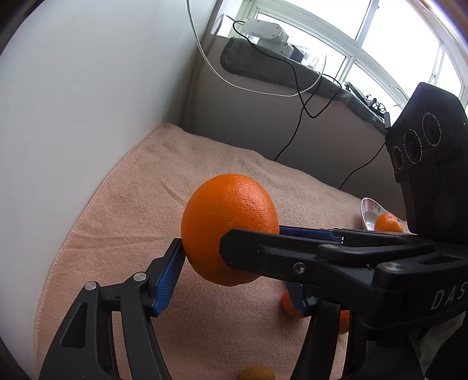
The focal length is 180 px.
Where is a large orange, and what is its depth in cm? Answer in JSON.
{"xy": [226, 202], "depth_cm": 9.7}
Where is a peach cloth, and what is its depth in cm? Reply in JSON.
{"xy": [213, 331], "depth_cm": 11.1}
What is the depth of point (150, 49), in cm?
13.9
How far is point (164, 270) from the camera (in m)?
0.080
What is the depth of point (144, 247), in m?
0.143
